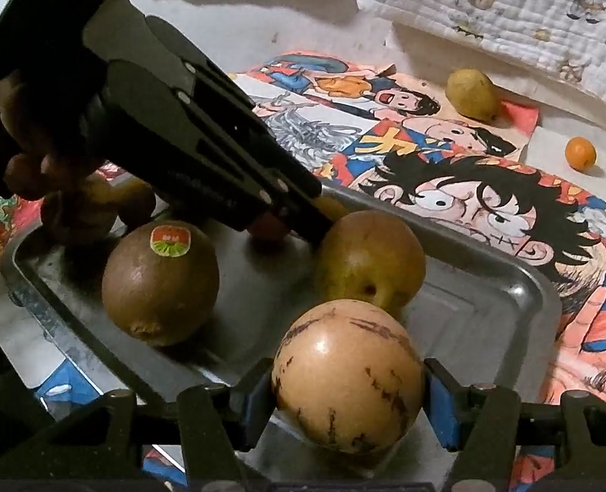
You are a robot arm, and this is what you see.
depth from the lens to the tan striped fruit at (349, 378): 10.9 centimetres.
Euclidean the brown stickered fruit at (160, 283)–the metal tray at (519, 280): 19.3 centimetres.
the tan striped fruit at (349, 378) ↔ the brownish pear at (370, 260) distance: 7.7 centimetres.
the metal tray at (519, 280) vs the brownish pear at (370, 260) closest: The brownish pear.
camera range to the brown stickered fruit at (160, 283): 16.8 centimetres.
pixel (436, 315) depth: 21.5 centimetres.
